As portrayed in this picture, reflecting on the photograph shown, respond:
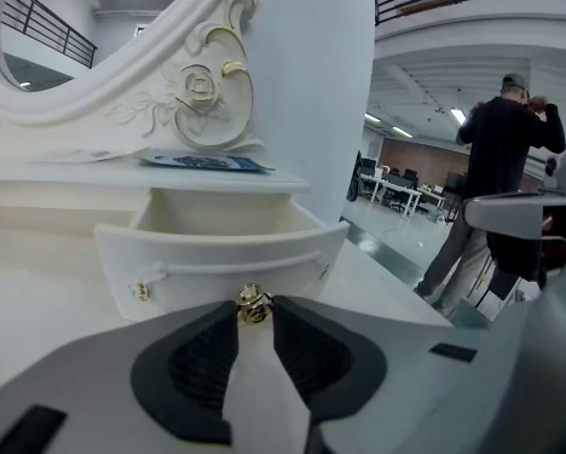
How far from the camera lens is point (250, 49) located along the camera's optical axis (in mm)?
224

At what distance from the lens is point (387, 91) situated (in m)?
2.954

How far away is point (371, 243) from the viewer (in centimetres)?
236.2

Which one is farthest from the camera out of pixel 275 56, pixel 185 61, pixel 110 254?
pixel 275 56

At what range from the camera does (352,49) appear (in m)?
0.302

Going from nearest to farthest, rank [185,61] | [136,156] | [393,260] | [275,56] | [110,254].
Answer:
[110,254]
[136,156]
[185,61]
[275,56]
[393,260]

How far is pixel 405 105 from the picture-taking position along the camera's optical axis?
11.174 feet

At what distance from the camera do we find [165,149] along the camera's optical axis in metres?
0.200

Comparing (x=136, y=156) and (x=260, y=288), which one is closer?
(x=260, y=288)

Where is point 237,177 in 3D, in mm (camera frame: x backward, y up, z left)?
(-161, 46, 42)

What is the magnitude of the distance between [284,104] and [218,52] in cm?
15.6

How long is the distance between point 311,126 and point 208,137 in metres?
0.223

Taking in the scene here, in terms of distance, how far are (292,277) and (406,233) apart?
433.9 centimetres

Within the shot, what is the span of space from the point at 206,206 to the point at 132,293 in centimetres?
10.4

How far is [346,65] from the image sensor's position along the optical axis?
0.317 m

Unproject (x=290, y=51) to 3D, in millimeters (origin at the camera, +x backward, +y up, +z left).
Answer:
(-255, 325, -28)

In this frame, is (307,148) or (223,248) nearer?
(223,248)

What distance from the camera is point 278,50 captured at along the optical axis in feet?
0.803

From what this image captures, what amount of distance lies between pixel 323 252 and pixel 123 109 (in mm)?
294

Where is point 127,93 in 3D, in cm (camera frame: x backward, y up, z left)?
(-14.8, 17.4, 20.0)

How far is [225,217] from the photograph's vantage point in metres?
0.183

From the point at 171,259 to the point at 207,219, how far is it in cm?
9.4

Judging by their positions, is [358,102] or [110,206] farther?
[358,102]
